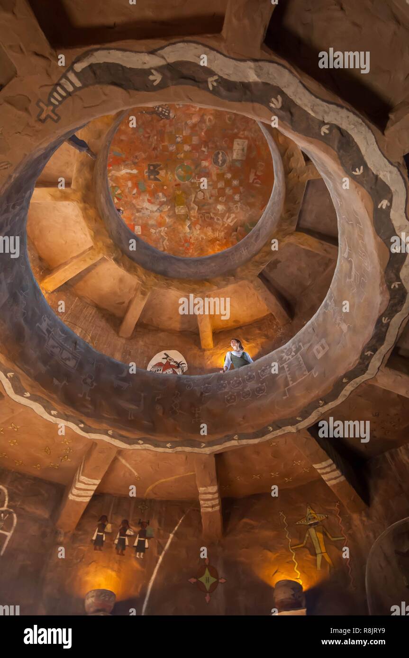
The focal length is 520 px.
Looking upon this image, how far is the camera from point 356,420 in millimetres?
8211

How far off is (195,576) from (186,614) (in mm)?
623

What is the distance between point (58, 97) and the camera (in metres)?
4.97

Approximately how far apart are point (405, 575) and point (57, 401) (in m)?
5.47

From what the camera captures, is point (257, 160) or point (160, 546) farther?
point (257, 160)

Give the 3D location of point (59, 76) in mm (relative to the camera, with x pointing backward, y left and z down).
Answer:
(-4785, 1336, -2326)

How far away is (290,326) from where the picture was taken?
1251 centimetres

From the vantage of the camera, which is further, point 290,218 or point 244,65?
point 290,218

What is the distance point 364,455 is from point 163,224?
8919 millimetres

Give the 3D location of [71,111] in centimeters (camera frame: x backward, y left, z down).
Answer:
(-509, 130, -213)

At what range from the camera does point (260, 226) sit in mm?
11438

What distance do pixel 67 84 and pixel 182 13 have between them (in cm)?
122

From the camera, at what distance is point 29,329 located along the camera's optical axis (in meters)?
7.50

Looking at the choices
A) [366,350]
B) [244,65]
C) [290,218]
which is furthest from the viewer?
[290,218]

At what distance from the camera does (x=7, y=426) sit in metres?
8.03

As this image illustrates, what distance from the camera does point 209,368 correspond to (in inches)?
496

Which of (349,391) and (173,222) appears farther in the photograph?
(173,222)

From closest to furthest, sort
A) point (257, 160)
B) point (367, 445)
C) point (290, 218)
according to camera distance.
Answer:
1. point (367, 445)
2. point (290, 218)
3. point (257, 160)

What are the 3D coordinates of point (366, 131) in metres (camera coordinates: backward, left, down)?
(-5.05, -1.58, -1.92)

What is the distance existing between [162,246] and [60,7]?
1054 cm

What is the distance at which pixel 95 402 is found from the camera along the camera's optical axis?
796 centimetres

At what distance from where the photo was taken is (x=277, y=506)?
9.18 metres

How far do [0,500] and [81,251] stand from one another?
5.84 m
